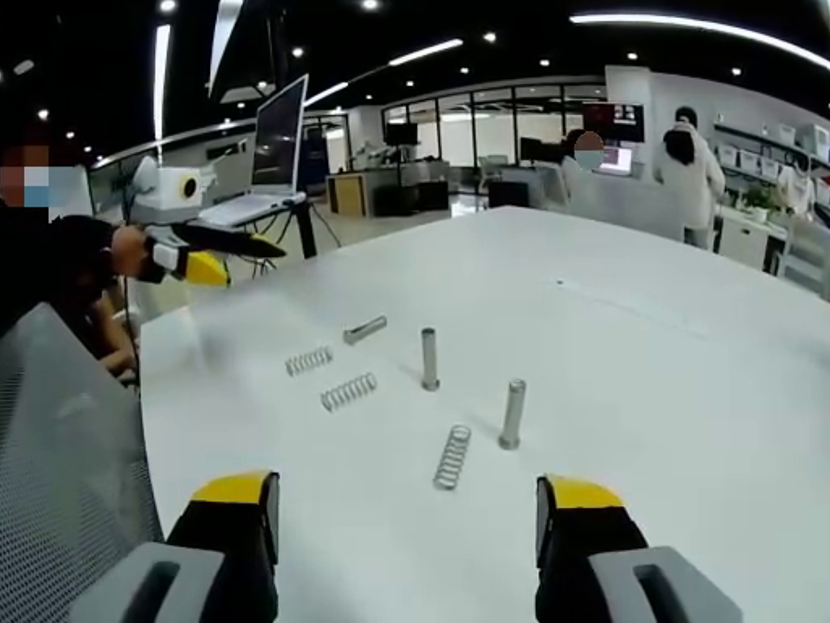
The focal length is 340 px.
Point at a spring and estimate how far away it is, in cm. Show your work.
Pixel: (359, 387)
Opposite edges: (324, 403), (375, 378)
Span in pixels = sqrt((375 - 324)^2 + (403 - 378)^2) = 57 px
Actual span: about 5.5 cm
Depth = focal length * actual span / span in pixels = 340 * 5.5 / 57 = 32.8 cm
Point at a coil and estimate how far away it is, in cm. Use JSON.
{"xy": [319, 356], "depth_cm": 37.2}
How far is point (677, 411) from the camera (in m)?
0.233
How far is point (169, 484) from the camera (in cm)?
21.5
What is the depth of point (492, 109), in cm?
500.9
